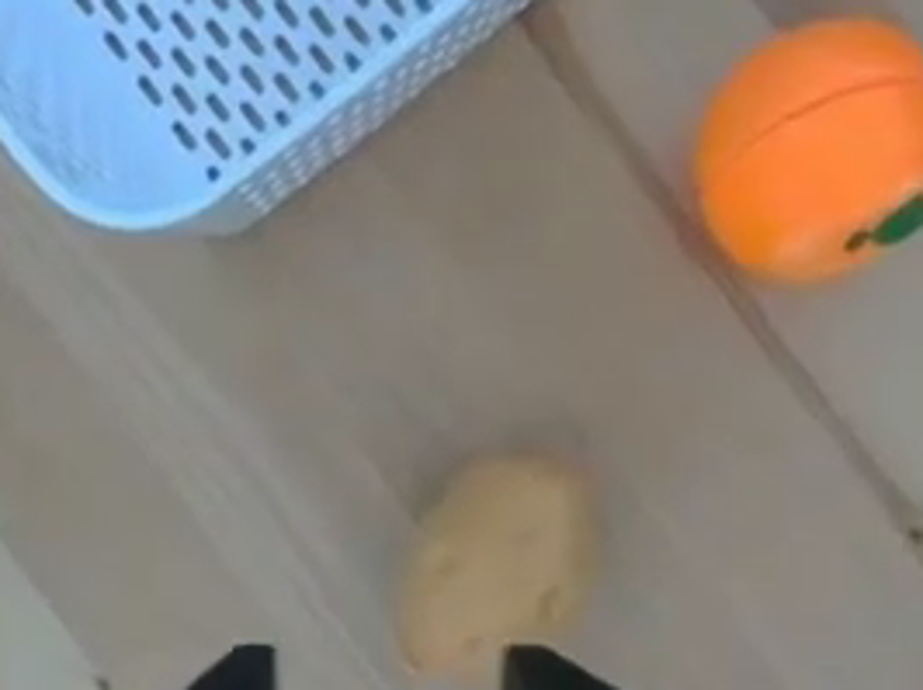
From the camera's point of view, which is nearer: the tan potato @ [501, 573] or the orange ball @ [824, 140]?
the orange ball

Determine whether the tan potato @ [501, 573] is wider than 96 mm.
no

